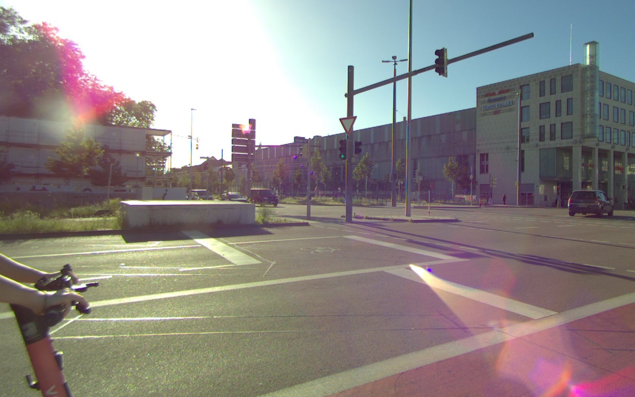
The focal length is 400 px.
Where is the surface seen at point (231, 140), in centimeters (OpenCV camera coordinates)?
(-707, -460, 3275)

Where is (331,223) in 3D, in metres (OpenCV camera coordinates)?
(0.52, 0.85, 13.99)

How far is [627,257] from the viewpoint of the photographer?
852 centimetres

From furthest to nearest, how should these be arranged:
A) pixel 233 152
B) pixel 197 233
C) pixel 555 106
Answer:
pixel 555 106 > pixel 233 152 > pixel 197 233

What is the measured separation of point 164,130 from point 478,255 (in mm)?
48210

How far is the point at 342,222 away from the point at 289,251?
577cm

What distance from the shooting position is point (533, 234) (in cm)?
1213

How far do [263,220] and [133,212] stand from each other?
13.2 feet

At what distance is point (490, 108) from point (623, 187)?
25924 millimetres

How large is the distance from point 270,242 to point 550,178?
230 ft

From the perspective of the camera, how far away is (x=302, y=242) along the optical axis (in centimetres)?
962

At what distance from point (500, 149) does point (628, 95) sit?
24418 millimetres

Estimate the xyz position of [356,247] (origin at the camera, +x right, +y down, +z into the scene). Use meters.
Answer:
(0.90, 1.08, 9.20)

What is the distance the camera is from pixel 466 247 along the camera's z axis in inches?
366

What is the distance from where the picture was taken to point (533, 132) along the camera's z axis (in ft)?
209

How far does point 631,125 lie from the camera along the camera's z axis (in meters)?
68.3

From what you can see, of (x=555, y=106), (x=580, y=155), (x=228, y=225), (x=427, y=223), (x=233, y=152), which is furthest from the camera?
(x=580, y=155)

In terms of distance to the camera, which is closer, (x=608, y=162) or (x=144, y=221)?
(x=144, y=221)

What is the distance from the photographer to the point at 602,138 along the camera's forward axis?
62.9 metres

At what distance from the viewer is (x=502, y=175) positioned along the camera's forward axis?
68.3 metres

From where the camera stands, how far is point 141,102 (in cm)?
6634

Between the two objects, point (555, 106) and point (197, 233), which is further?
point (555, 106)

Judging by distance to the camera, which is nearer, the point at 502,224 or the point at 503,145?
the point at 502,224
